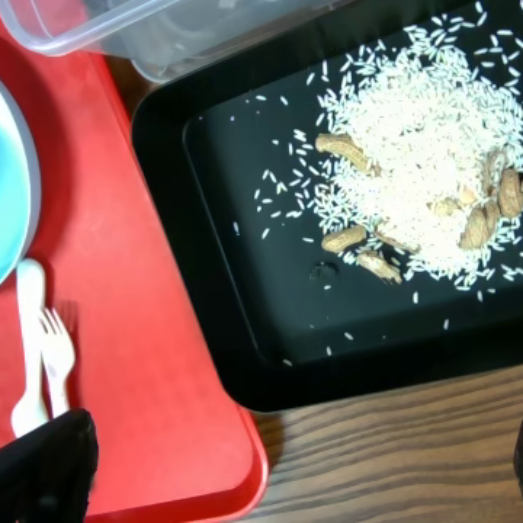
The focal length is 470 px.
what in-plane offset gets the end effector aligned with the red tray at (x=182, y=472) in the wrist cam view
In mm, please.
I'd say 89 mm left and 207 mm down.
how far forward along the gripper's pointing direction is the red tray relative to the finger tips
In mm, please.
170 mm from the fingertips.
